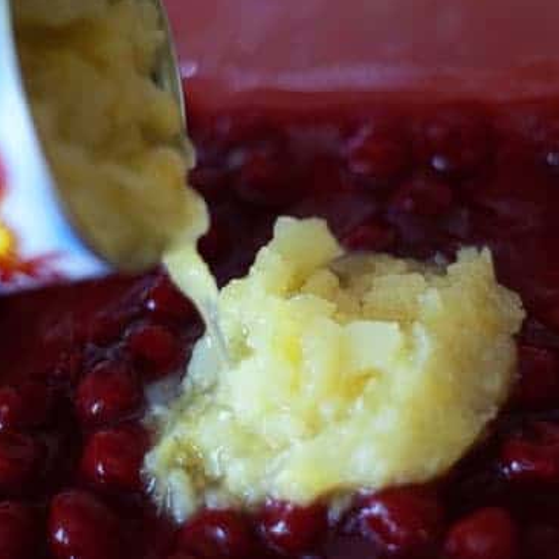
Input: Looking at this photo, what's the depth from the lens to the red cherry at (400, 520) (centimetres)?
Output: Depth: 46.6 cm.
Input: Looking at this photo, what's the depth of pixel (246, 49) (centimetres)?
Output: Depth: 61.8 cm.
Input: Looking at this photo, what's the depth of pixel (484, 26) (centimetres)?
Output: Depth: 60.7 cm.
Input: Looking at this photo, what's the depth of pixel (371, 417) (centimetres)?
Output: Depth: 47.2 cm.
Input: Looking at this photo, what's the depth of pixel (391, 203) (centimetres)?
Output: Depth: 56.2 cm.
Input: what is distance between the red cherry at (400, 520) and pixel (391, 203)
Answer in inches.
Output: About 4.7 in apart.
